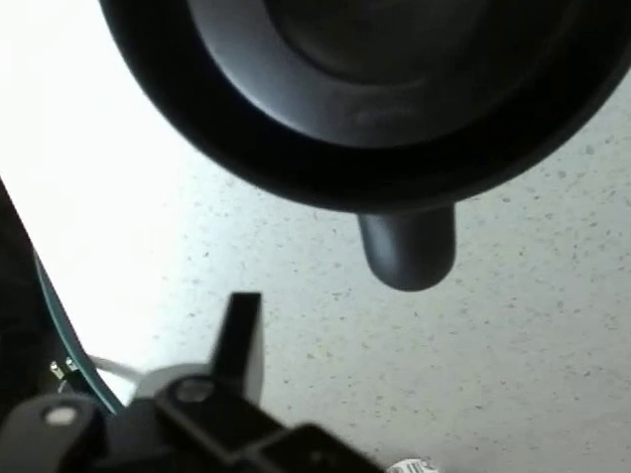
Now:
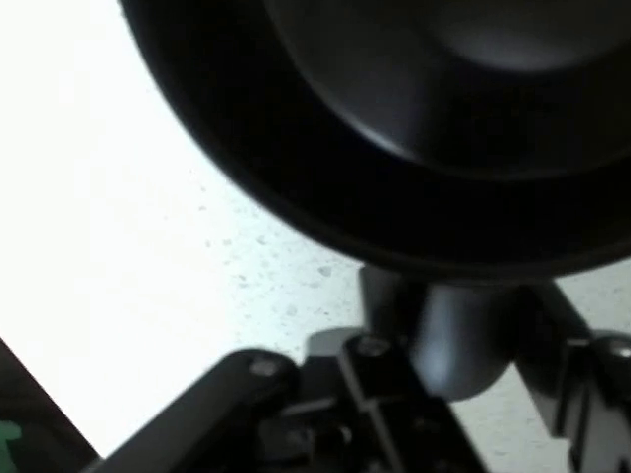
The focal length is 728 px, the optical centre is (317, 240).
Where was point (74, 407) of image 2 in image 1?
[26, 209]
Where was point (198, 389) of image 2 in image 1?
on the gripper
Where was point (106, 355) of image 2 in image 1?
[65, 174]
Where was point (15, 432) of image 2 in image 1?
out of view
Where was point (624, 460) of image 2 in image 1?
on the gripper
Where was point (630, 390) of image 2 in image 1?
on the gripper
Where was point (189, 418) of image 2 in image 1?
on the gripper
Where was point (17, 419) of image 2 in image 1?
out of view
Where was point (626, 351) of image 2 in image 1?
on the gripper
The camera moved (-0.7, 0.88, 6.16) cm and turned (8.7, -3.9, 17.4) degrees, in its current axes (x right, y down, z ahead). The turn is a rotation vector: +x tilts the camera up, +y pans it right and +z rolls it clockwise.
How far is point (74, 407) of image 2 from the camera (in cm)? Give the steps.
In image 1: (26, 209)
Lens distortion: small
With the camera's turn undone = (26, 209) rotated by (-8.7, 3.9, -17.4) degrees = (98, 398)
Shift in x = 98 - 74 = 24 px
Pixels from centre = 98 - 317 = -219 px
Depth = (focal length * move right - pixels from centre * move ahead) / shift = (728 * (-0.7) - (-219) * 6.16) / 24 = (-509.6 - (-1349.04)) / 24 = 839.44 / 24 = 35.0 cm
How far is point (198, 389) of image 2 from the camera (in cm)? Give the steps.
In image 1: it moves with the camera, so can't triangulate
Estimated depth ~ 11.4 cm
